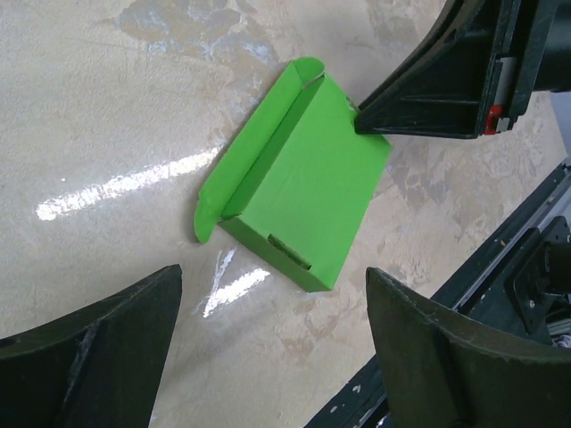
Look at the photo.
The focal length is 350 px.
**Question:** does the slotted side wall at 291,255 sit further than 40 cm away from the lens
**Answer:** No

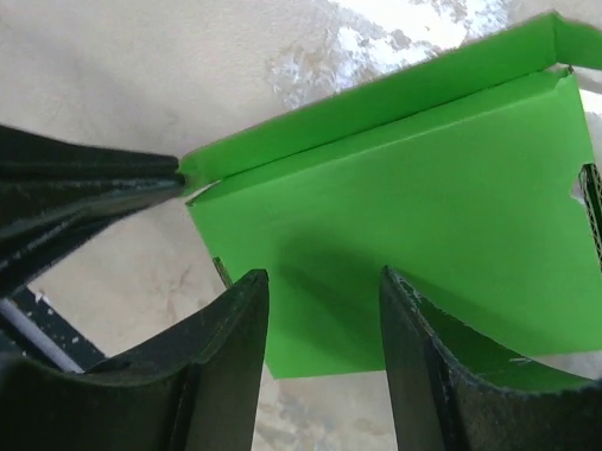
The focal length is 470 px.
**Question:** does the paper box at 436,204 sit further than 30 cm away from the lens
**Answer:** No

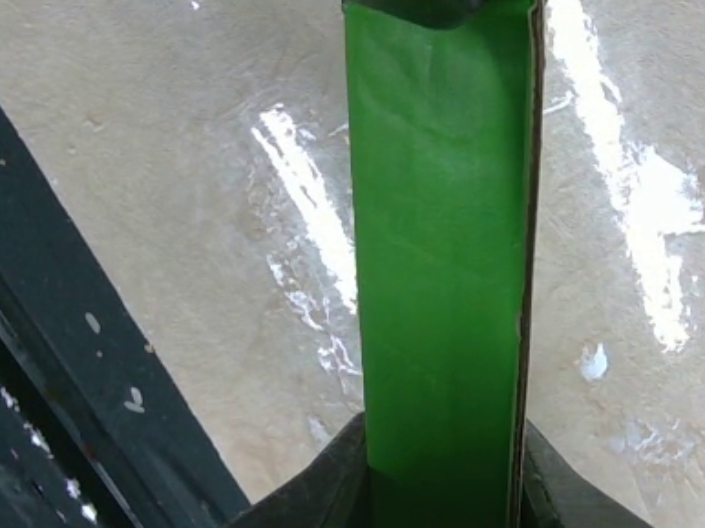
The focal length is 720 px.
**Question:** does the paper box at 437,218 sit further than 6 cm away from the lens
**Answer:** Yes

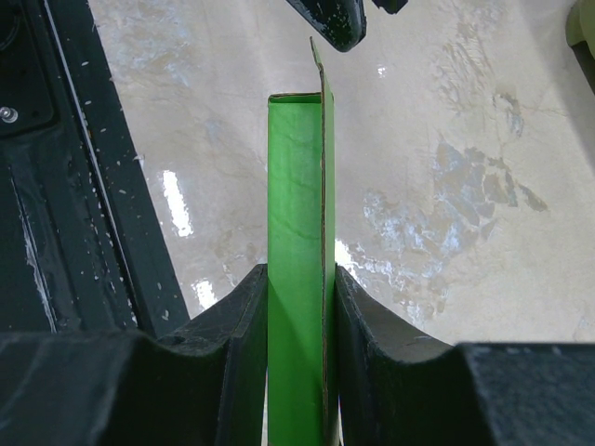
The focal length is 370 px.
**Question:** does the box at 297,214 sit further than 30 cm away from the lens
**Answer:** No

